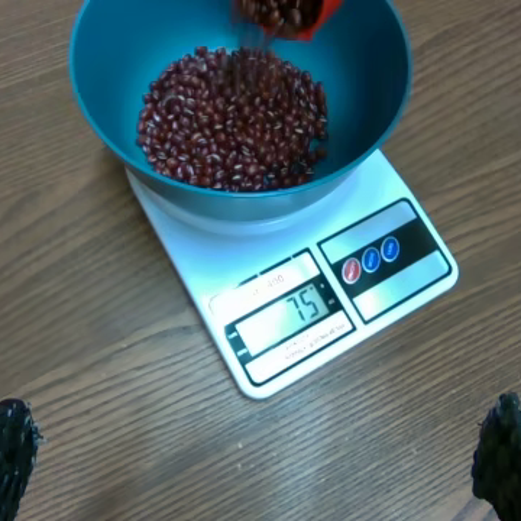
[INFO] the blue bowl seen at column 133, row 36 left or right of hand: Left.
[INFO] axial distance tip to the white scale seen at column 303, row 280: 171 millimeters.
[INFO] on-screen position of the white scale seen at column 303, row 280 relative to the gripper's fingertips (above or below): Above.
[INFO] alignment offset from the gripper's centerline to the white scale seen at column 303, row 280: Right by 22 millimeters / down by 58 millimeters.
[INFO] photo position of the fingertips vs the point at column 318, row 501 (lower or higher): Higher.
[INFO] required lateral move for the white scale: Right.
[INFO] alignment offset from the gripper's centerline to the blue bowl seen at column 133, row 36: Left by 74 millimeters / up by 70 millimeters.
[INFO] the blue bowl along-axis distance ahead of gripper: 224 millimeters.
